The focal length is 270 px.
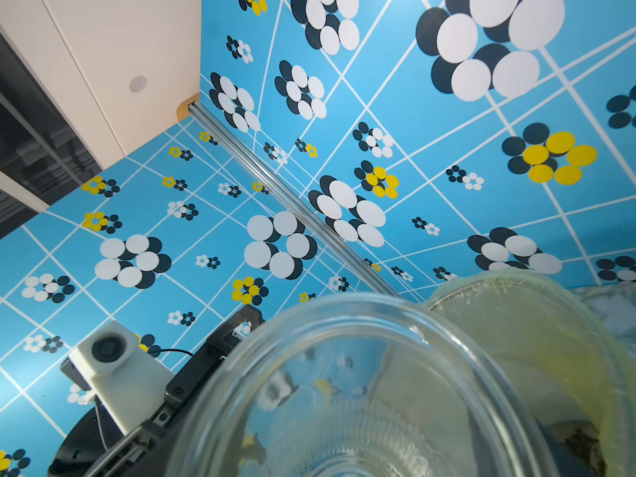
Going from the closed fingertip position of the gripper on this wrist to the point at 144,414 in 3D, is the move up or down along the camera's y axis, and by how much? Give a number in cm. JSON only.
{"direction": "down", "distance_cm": 8.1}

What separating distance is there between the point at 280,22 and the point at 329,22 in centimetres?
11.6

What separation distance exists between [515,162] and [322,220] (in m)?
0.589

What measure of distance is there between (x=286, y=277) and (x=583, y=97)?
0.763m

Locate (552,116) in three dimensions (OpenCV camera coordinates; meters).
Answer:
(0.324, -0.158, 0.333)

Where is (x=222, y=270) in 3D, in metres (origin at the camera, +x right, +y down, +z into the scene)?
(-0.272, 0.087, 0.812)

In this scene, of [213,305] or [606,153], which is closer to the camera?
[606,153]

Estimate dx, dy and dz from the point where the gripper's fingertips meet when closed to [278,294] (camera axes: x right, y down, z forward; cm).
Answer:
(-12.5, 11.3, 74.9)

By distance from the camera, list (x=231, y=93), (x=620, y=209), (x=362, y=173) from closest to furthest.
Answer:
(x=620, y=209)
(x=362, y=173)
(x=231, y=93)

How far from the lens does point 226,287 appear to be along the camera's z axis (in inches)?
31.69

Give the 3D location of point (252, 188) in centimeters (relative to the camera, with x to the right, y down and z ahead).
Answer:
(-20.8, -15.6, 89.7)

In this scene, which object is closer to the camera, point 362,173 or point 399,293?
point 362,173

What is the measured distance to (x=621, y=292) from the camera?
410 mm

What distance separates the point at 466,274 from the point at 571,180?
0.329 meters

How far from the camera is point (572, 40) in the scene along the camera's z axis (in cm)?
27.6

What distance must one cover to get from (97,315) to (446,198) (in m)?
0.856

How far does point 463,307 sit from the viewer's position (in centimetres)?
33.5

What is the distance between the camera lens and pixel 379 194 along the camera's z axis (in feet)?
2.153

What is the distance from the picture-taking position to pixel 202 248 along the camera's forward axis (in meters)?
0.810

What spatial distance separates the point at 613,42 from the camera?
0.257 metres

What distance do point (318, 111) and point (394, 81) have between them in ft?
0.661

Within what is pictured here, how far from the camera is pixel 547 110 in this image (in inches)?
13.06

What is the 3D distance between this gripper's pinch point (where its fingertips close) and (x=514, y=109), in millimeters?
439

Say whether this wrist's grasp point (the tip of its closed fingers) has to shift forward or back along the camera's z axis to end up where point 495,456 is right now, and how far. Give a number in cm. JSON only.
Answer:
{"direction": "back", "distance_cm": 2.1}

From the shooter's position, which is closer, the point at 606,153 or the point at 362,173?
the point at 606,153

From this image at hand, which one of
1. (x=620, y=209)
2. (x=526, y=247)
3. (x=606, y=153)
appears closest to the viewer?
(x=606, y=153)

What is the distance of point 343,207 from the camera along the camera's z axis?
0.785 meters
